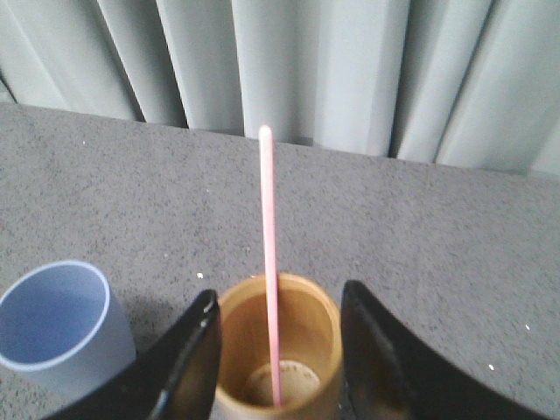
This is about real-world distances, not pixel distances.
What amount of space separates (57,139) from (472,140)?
52.1 centimetres

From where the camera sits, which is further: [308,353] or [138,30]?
[138,30]

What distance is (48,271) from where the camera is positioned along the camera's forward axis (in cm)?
31.0

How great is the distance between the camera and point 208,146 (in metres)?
0.557

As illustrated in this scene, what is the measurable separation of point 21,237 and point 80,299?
0.193 meters

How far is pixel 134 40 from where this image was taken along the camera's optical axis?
517 millimetres

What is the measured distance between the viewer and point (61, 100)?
2.018 feet

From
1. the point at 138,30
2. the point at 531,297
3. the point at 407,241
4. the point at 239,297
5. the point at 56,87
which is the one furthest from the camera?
the point at 56,87

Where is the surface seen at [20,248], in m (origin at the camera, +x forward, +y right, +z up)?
(0.460, -0.271, -0.052)

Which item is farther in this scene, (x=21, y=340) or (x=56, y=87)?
(x=56, y=87)

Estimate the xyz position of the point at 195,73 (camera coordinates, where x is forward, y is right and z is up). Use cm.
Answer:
(53.5, -10.1, 15.6)

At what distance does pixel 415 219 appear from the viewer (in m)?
0.459

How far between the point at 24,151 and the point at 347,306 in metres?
0.588

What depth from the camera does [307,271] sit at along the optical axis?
42.1 centimetres

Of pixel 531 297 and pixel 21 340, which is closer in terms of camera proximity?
pixel 21 340

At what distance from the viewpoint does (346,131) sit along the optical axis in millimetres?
524

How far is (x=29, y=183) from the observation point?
20.81 inches

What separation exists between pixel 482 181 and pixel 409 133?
97mm

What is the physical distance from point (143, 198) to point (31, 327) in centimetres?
21.4

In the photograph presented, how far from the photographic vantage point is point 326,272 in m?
0.420

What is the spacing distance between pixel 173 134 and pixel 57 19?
0.602ft

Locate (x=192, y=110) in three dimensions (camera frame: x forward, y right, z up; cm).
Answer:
(57.5, -11.3, 11.9)

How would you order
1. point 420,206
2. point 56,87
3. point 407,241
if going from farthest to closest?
point 56,87, point 420,206, point 407,241
